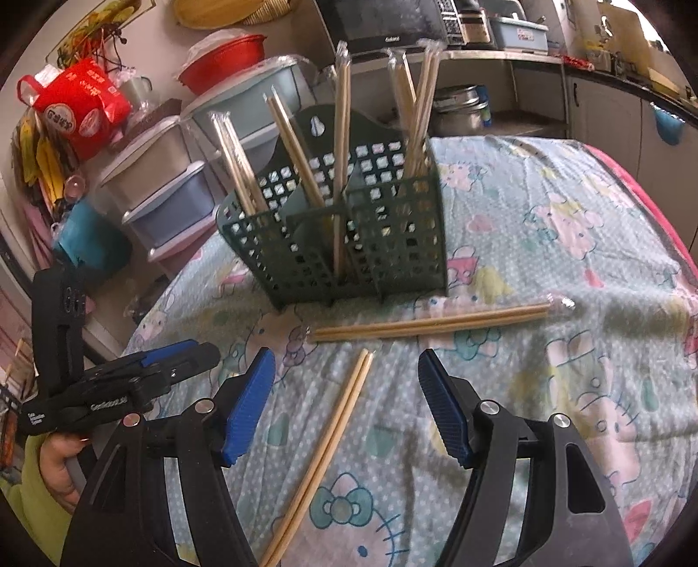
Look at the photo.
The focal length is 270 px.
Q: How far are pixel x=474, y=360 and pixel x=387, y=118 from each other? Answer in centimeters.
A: It's about 102.3 cm.
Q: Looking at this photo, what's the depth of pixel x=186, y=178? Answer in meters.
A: 0.619 m.
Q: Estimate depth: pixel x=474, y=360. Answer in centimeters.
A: It's 16.6 cm away.
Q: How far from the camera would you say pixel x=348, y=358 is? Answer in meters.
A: About 0.202 m from the camera.
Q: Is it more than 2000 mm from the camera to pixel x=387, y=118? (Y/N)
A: N
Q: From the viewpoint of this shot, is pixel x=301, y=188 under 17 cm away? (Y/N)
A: N
